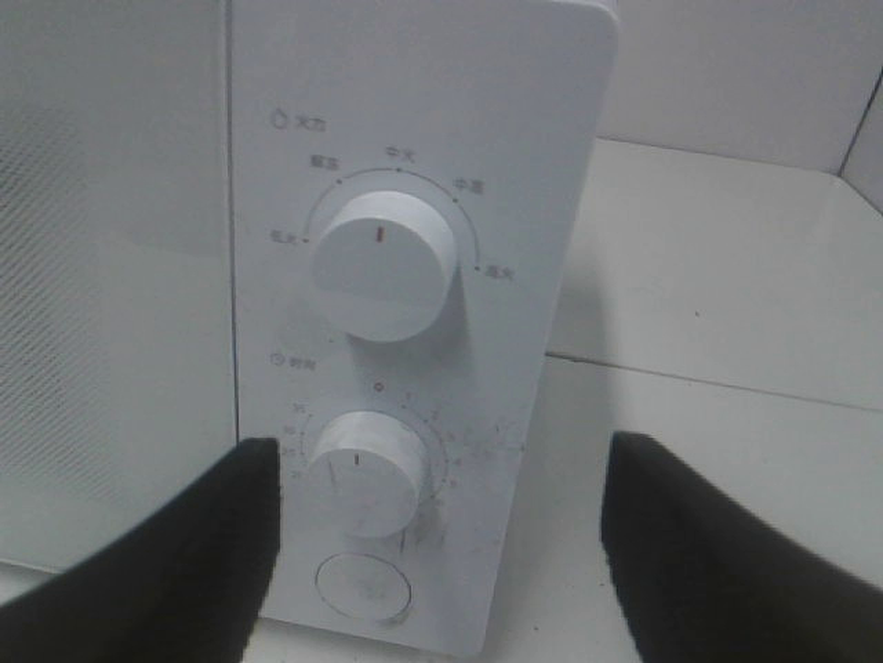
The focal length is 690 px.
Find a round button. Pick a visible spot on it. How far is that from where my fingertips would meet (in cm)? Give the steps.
Where the fingertips would meet: at (442, 485), depth: about 12.0 cm
Round button: at (362, 587), depth: about 25.4 cm
Ahead = object depth - fingertip depth = 25.4 - 12.0 = 13.4 cm
Right of the fingertips: about -2.9 cm
Down from the fingertips: about 7.2 cm
Straight-line distance = sqrt(ahead^2 + right^2 + down^2) = sqrt(13.4^2 + (-2.9)^2 + 7.2^2) = 15.5 cm
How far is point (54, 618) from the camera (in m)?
0.07
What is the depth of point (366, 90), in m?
0.17
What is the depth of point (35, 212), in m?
0.20
